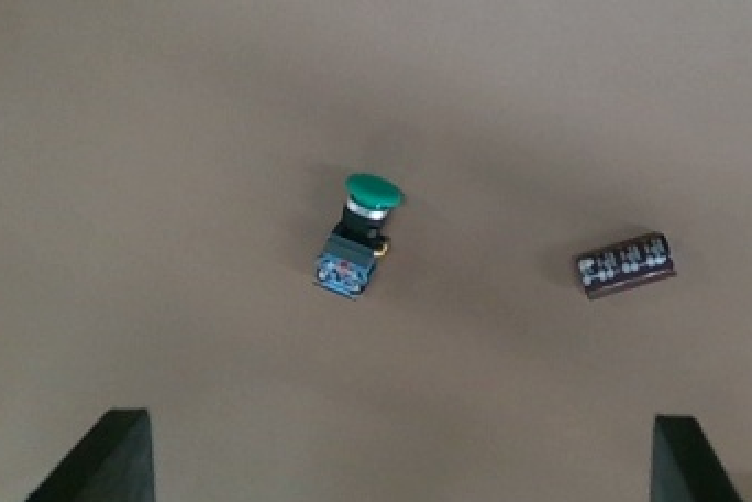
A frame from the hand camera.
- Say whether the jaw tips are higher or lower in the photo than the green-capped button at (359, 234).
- Lower.
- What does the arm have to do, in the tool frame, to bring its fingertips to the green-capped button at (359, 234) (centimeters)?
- Left by 5.8 centimeters; down by 6.0 centimeters; forward by 40.7 centimeters.
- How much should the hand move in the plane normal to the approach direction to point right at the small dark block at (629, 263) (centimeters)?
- Right by 12.2 centimeters; down by 7.7 centimeters.
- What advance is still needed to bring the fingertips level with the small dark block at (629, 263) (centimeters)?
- 39.4 centimeters.
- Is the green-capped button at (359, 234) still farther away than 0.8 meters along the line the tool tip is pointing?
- No.
